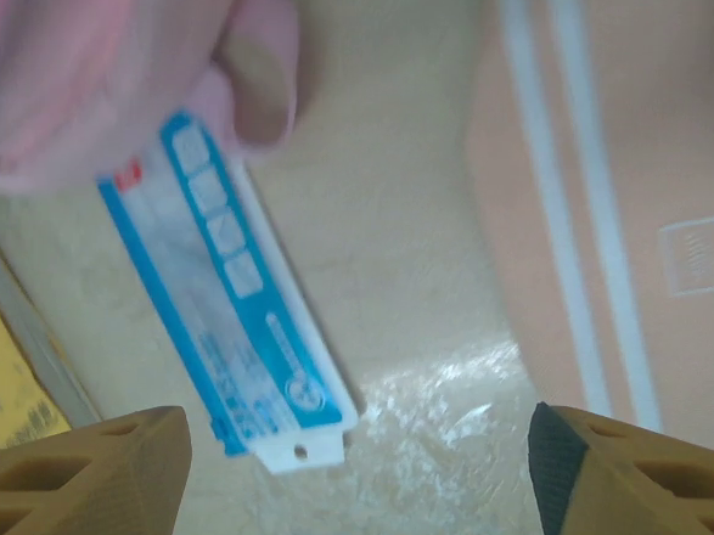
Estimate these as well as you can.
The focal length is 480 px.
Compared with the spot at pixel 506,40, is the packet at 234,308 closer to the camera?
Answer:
no
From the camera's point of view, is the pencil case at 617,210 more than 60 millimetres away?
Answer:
yes
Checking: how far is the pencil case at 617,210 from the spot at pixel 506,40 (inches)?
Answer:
Estimated: 2.5 inches.
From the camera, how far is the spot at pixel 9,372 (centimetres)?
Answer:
The camera is 29.5 centimetres from the spot at pixel 9,372.
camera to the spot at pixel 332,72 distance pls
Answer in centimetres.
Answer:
The spot at pixel 332,72 sits about 17.9 centimetres away.
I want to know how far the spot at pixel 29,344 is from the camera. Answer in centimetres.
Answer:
It's 28.8 centimetres away.
